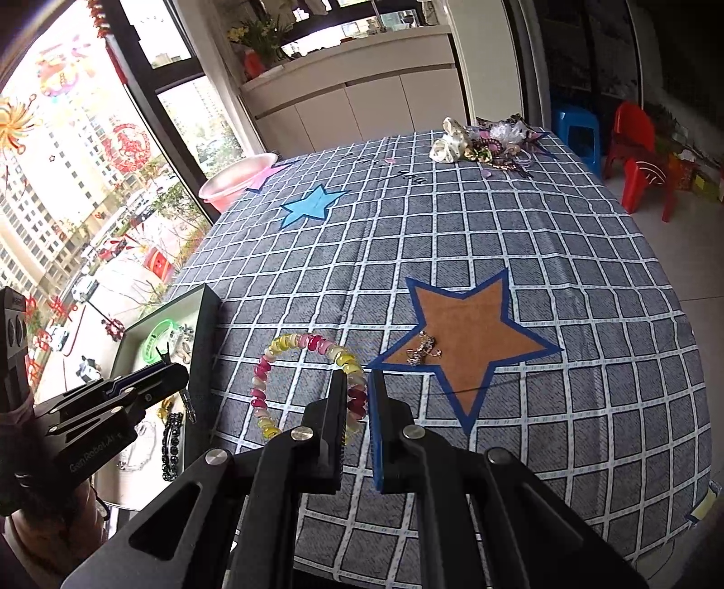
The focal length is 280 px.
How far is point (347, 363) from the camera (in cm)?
13.3
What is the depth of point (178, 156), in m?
0.98
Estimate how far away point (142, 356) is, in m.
0.32
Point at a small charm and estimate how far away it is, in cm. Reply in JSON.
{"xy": [416, 356], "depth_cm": 22.2}
